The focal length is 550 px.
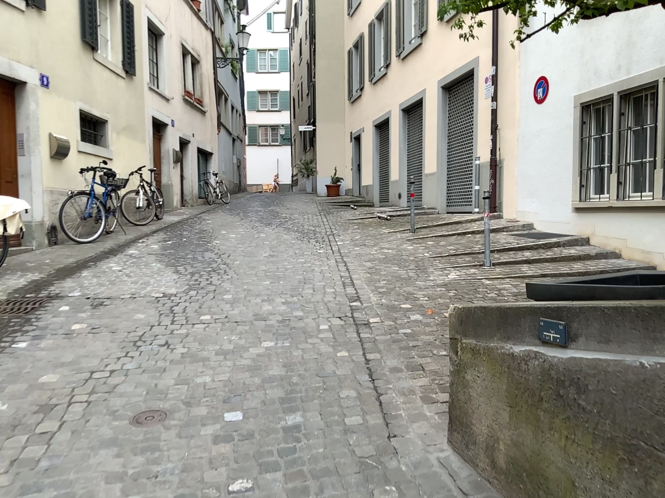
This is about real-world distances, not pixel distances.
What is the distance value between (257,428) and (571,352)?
4.95 ft

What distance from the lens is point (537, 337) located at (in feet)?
6.02

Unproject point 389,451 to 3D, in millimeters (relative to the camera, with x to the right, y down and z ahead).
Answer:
(268, 866, 2367)

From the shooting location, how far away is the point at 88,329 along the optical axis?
4055 millimetres

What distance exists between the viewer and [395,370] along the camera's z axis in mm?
3215

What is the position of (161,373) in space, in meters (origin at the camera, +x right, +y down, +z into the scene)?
(-0.97, 0.73, 3.25)

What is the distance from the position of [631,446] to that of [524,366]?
0.45 metres

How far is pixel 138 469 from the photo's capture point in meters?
2.29

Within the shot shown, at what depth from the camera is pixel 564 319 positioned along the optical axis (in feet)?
5.99

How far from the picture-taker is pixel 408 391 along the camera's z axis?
9.66 feet

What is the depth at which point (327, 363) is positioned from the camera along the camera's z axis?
3361mm

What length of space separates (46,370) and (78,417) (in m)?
0.73

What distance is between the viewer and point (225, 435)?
2.54 meters

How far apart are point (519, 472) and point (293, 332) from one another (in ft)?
7.21

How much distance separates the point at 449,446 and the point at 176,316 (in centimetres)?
264

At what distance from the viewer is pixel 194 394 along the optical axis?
2967 mm

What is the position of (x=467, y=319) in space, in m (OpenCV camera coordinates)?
(0.58, 0.29, 2.28)
